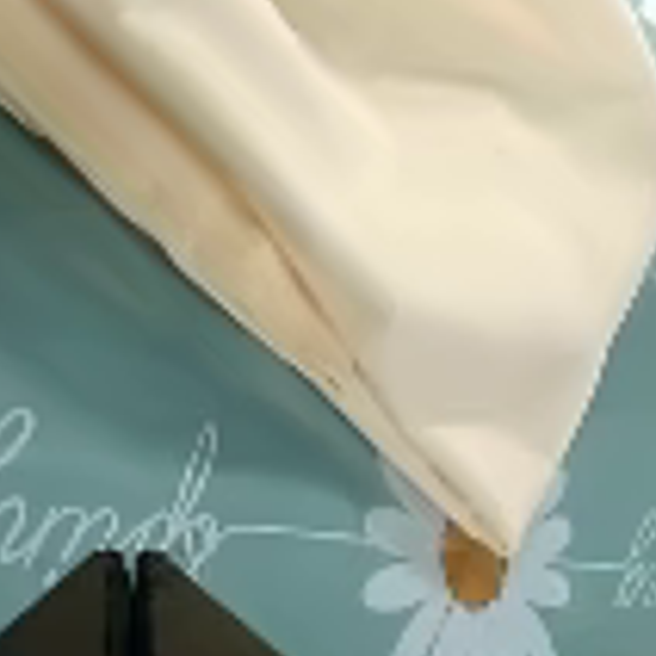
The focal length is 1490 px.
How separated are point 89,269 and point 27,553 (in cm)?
7.3

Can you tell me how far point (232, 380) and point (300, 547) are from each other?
0.055 meters

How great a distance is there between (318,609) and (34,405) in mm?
120

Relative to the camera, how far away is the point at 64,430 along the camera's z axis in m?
0.359

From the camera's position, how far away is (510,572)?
1.660 ft

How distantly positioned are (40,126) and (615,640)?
1.036 ft

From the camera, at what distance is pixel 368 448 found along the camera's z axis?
45.1 centimetres

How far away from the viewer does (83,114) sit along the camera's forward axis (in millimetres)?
341

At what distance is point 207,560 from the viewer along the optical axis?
39.4cm

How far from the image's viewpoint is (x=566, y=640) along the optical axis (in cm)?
53.0

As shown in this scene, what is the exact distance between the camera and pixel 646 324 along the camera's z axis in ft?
1.927

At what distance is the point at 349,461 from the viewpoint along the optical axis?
44.4cm

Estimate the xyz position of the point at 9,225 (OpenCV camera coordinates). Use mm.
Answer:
(-76, -24, 349)

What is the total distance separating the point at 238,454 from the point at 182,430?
0.023 meters

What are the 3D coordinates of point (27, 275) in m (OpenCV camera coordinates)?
(-0.072, -0.013, 0.353)

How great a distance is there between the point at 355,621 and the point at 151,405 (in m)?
0.104

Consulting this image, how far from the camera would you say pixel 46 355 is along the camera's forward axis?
0.356 meters

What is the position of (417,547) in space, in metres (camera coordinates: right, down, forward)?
(0.028, 0.068, 0.467)
